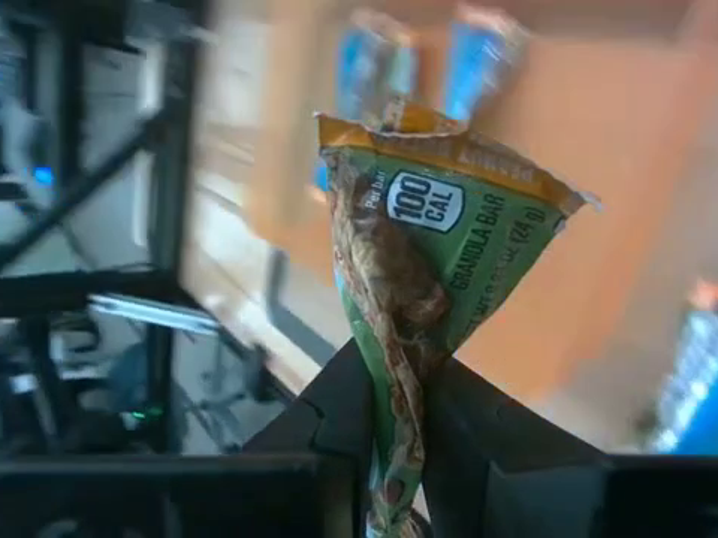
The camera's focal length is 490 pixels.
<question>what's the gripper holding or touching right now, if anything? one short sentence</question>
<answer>It's holding a granola bar in a green and orange wrapper.</answer>
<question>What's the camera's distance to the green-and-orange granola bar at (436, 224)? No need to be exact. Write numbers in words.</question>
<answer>eight centimetres</answer>
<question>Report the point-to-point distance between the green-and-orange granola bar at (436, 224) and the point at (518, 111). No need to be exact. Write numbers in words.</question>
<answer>twenty-two centimetres</answer>
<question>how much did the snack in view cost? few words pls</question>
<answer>Can't tell from the photo.</answer>
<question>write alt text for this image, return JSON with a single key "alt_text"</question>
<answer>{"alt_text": "Close-up wrist-camera view of a crinkled green and orange granola bar wrapper between black gripper fingers, with a blurry background"}</answer>
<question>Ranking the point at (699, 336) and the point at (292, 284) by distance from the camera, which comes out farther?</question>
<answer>the point at (292, 284)</answer>
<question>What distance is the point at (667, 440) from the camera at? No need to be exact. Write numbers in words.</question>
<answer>twenty-one centimetres</answer>
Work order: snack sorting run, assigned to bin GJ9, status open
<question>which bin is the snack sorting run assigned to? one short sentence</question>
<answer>The snack sorting run is assigned to bin GJ9.</answer>
